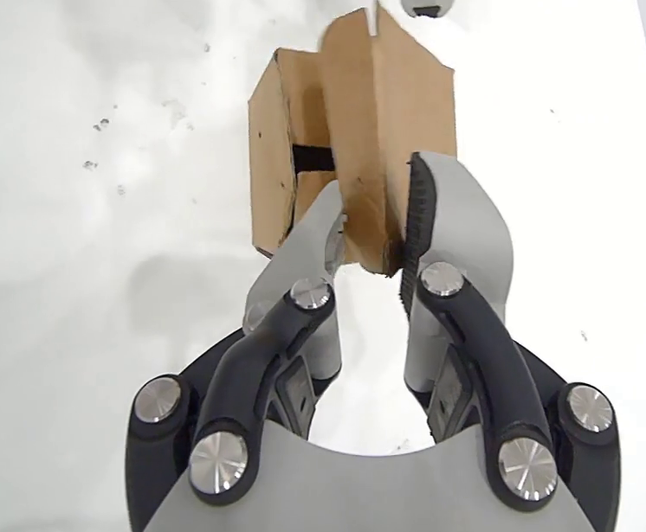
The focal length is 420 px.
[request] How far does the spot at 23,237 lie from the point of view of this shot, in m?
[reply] The spot at 23,237 appears at a camera distance of 0.213 metres.
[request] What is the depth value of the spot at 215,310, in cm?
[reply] The spot at 215,310 has a depth from the camera of 24.0 centimetres.
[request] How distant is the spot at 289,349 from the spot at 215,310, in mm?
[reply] The vector from the spot at 215,310 to the spot at 289,349 has a length of 163 millimetres.
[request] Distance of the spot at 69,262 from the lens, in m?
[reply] Looking through the camera, the spot at 69,262 is about 0.220 metres away.
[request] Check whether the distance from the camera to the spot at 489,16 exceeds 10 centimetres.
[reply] Yes
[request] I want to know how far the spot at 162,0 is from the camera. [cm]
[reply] The spot at 162,0 has a depth from the camera of 21.2 centimetres.
